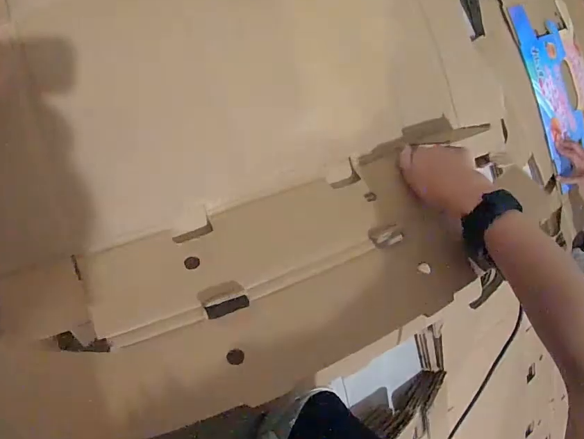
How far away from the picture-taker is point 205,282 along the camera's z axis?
0.359 meters

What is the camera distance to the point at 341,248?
1.313 feet

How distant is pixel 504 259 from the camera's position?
0.334m

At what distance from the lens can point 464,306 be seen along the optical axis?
1.996ft

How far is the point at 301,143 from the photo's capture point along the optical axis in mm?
454

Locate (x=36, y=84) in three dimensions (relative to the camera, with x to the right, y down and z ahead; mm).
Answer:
(-231, -128, 329)

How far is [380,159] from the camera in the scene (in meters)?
0.483

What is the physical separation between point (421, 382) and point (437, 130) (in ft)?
1.315

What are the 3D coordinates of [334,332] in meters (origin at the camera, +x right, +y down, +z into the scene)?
(0.037, 0.091, 0.340)

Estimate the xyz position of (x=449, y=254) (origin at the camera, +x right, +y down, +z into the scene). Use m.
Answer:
(0.160, 0.034, 0.405)

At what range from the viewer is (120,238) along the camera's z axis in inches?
14.50

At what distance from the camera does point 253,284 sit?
0.362m

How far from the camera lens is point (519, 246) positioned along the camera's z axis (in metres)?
0.330
